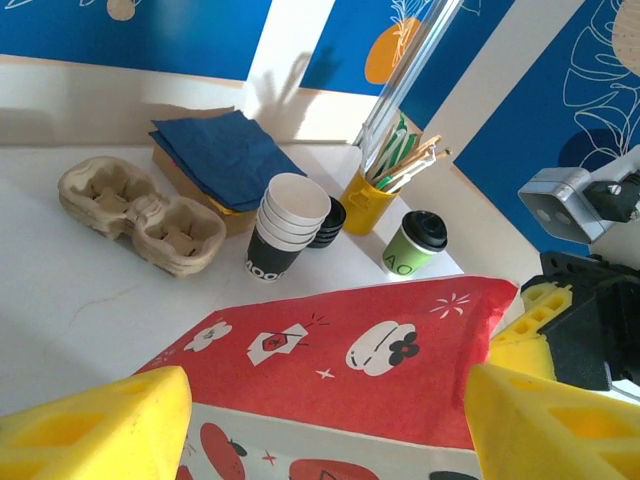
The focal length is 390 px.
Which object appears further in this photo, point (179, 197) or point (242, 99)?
point (242, 99)

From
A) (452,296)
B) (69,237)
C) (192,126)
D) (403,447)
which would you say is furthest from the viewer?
(192,126)

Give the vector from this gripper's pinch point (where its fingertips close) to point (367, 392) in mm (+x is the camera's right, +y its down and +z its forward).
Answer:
(20, 35, 85)

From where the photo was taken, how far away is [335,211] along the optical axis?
68.9 cm

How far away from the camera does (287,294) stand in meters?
0.608

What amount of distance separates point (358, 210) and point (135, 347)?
1.446 feet

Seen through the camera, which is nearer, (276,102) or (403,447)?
(403,447)

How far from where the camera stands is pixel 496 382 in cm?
7.9

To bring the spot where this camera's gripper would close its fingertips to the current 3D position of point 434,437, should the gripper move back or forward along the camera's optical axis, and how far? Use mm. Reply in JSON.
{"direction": "forward", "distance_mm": 53}

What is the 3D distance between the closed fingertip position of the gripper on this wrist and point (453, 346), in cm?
10.5

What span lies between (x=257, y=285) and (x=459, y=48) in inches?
26.59

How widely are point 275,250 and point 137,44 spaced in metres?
0.379

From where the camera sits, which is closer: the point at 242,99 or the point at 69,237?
the point at 69,237

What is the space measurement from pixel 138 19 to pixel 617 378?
679 millimetres

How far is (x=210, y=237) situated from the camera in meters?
0.525

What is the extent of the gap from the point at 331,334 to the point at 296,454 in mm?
67

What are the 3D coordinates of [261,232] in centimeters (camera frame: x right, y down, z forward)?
(-8.0, -1.0, 53.3)

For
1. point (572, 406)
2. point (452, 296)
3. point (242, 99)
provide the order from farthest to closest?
point (242, 99), point (452, 296), point (572, 406)

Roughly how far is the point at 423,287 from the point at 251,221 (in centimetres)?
44.9

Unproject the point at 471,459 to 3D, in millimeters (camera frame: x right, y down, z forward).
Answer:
(52, 76, 135)

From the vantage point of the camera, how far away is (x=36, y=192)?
54.1 cm

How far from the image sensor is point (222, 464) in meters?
0.227

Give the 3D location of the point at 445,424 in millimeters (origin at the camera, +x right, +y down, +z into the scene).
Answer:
(47, 70, 148)

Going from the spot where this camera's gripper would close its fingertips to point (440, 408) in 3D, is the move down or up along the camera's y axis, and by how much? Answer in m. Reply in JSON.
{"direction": "down", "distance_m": 0.032}

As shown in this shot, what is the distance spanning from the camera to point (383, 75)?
36.59 inches

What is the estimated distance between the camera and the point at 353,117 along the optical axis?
993mm

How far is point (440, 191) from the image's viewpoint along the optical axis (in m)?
0.932
